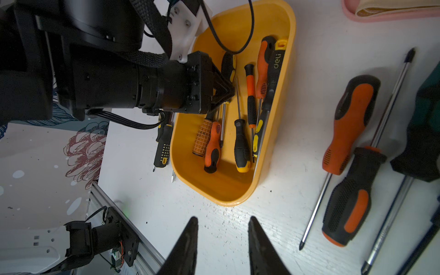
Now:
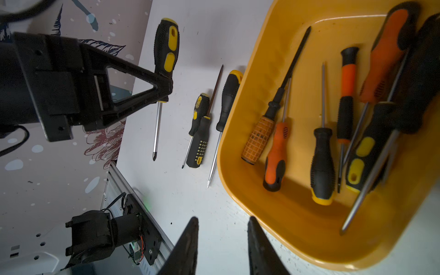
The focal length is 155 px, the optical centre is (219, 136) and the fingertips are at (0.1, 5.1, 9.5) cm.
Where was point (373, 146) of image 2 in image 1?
[262, 124]
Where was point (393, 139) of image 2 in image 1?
[267, 117]
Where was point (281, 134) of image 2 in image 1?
[215, 130]
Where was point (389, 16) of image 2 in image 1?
[261, 44]
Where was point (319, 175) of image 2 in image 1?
[238, 151]
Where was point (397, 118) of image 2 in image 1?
[269, 104]
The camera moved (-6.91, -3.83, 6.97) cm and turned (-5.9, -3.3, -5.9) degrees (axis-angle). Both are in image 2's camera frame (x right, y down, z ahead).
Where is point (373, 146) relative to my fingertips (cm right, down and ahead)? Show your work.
Match in image 1: (262, 124)
Lens distortion: small
Without the rotation = (262, 124) rotated by (5.9, 3.3, 5.9) degrees = (274, 113)
Disparity in x = 274 - 373 = -99 px
Pixels from centre = 274 - 219 = 55 px
Depth = (focal length × move right - pixels from centre × move ahead) / disparity = (155 × (-6.91) - 55 × 6.97) / (-99) = (-1071.05 - 383.35) / (-99) = -1454.4 / (-99) = 14.7 cm
Right of the camera = (x - centre x) × depth / focal length = (373 - 219) × 14.7 / 155 = 14.6 cm
Down from the camera = (y - centre y) × depth / focal length = (146 - 136) × 14.7 / 155 = 0.9 cm
From the fingertips = (right, down, depth) - fingertips = (14.6, 0.9, 14.7) - (0.1, 5.1, 9.5) = (14.5, -4.2, 5.2) cm
Between the fingers? no
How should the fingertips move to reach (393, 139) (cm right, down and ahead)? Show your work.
Match in image 1: (267, 117)
Lens distortion: small
Without the rotation = (267, 117) rotated by (5.9, 3.3, 5.9) degrees = (280, 106)
Disparity in x = 280 - 393 = -113 px
Pixels from centre = 280 - 219 = 61 px
Depth = (focal length × move right - pixels from centre × move ahead) / disparity = (155 × (-6.91) - 61 × 6.97) / (-113) = (-1071.05 - 425.17) / (-113) = -1496.22 / (-113) = 13.2 cm
Right of the camera = (x - centre x) × depth / focal length = (393 - 219) × 13.2 / 155 = 14.8 cm
Down from the camera = (y - centre y) × depth / focal length = (139 - 136) × 13.2 / 155 = 0.3 cm
From the fingertips = (right, down, depth) - fingertips = (14.8, 0.3, 13.2) - (0.1, 5.1, 9.5) = (14.7, -4.8, 3.7) cm
Between the fingers? no
